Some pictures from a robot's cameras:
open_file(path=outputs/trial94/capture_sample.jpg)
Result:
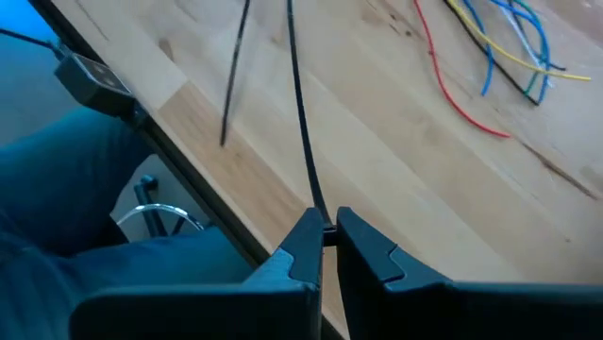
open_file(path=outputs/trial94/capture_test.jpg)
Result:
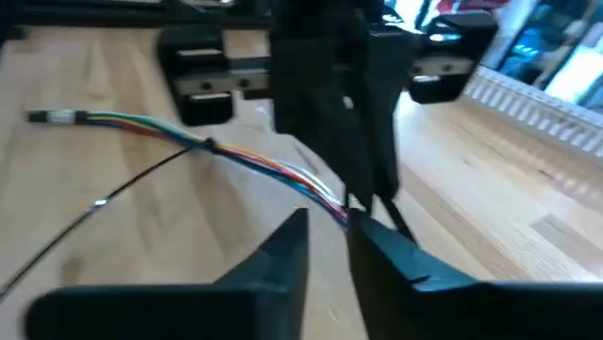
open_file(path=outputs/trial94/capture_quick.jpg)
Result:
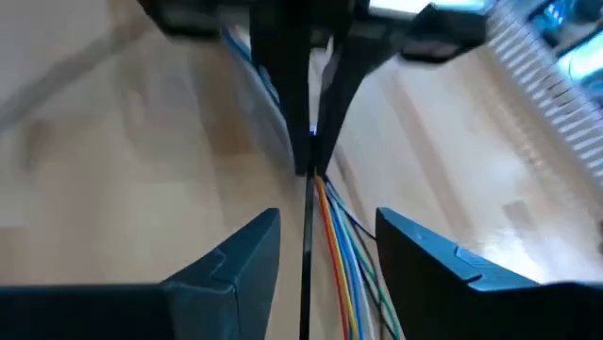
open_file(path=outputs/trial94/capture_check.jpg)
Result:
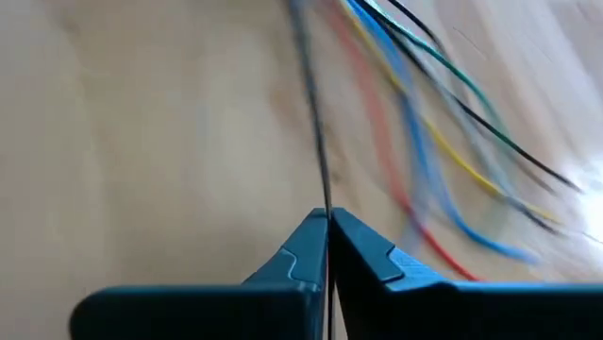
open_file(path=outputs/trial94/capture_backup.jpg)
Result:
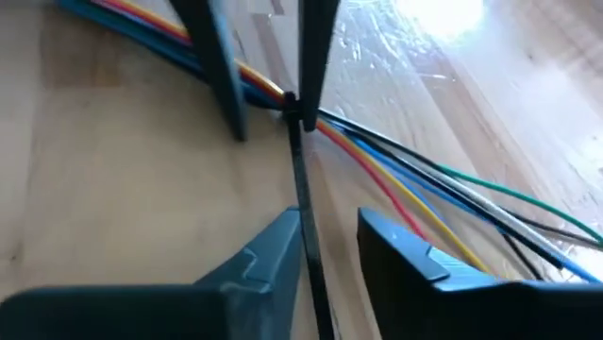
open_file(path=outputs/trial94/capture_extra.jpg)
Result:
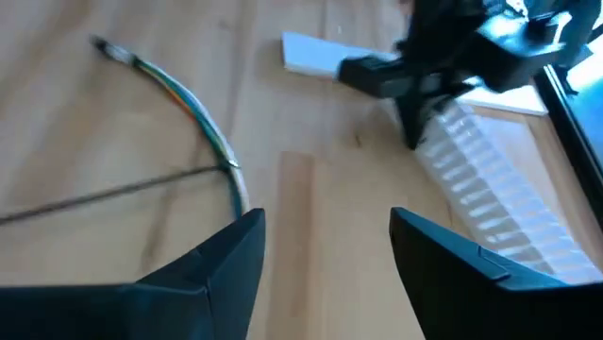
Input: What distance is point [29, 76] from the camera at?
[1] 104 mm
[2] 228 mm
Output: 2
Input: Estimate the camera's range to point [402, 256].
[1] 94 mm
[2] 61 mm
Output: 1
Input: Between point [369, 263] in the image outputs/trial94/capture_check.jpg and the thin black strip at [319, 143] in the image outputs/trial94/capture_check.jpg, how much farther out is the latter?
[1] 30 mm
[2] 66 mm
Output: 2
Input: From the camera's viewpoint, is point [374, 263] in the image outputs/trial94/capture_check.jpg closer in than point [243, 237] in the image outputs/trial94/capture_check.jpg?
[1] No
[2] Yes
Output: 2
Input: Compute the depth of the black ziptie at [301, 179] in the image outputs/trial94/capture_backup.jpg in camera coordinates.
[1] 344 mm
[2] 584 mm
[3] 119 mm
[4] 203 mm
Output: 3
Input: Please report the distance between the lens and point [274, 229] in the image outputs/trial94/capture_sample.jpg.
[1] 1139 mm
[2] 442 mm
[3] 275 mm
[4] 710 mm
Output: 3
